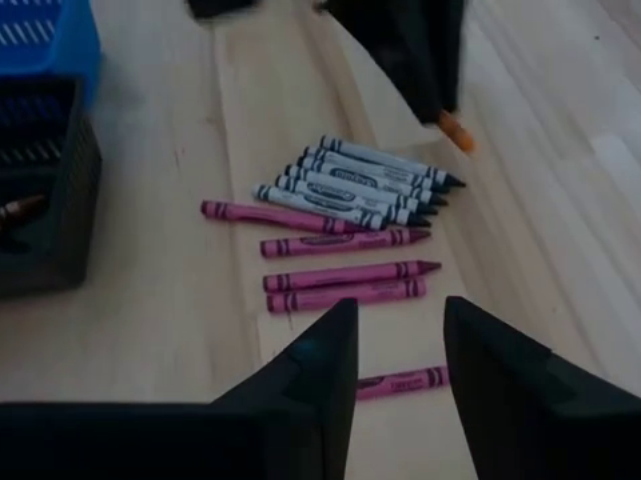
Q1. What is the depth value of the grey crayons located at [354, 176]? Give it in centimetres.
A1. approximately 25.3 cm

Q2. how far away is the pink crayons located at [326, 247] from the camera in this shot
Give it in centimetres.
A2. approximately 23.1 cm

Q3. Estimate the camera's range to the surface at [569, 358]. Give it in centimetres.
A3. approximately 20.0 cm

Q4. Find the difference in distance from the camera, the surface at [481, 99] versus the surface at [67, 315]. Give it in centimetres.
A4. approximately 7.1 cm

Q5. Say which is more distant from the camera: the surface at [343, 426] or the surface at [27, 311].
A5. the surface at [27, 311]

Q6. Judge whether the surface at [162, 215] lies more than 10 cm away from the camera.
A6. yes

Q7. In this photo, does the surface at [326, 439] lie less than 3 cm from the point the shot was taken from?
A7. no

